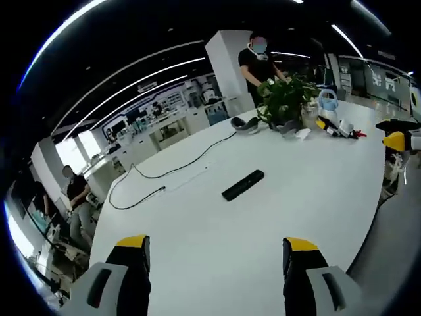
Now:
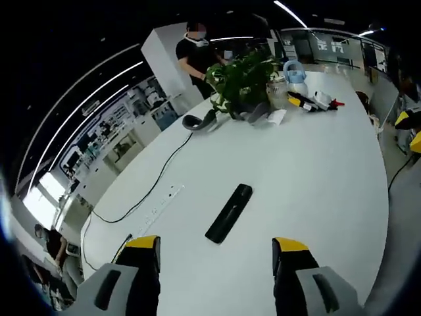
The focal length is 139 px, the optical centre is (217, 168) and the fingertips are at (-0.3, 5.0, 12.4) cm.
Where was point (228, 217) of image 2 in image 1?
[242, 187]
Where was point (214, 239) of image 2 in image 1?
[227, 197]
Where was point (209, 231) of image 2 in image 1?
[225, 192]
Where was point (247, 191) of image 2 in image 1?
[260, 175]
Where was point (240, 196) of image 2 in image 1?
[255, 177]
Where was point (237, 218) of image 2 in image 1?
[248, 189]
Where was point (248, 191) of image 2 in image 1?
[261, 175]
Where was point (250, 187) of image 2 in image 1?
[263, 173]
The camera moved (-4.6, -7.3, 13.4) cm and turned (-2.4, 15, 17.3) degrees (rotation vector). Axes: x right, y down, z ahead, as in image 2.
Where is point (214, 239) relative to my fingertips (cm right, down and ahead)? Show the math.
Match in image 1: (227, 197)
Lens distortion: too large to triangulate
Depth ≈ 25.6 cm
Right of the camera ≈ -0.7 cm
Down from the camera ≈ 14.4 cm
From the fingertips = (right, down, depth) - fingertips = (-0.7, 14.4, 25.6) - (-0.3, 5.0, 12.4) = (-0.4, 9.4, 13.2) cm
Would the fingertips close on that exact spot? no
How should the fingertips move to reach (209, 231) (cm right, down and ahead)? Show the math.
Match in image 1: (225, 192)
Lens distortion: too large to triangulate
Depth ≈ 27.2 cm
Right of the camera ≈ -1.7 cm
Down from the camera ≈ 13.3 cm
From the fingertips = (right, down, depth) - fingertips = (-1.7, 13.3, 27.2) - (-0.3, 5.0, 12.4) = (-1.4, 8.3, 14.8) cm
Would the fingertips close on that exact spot? no
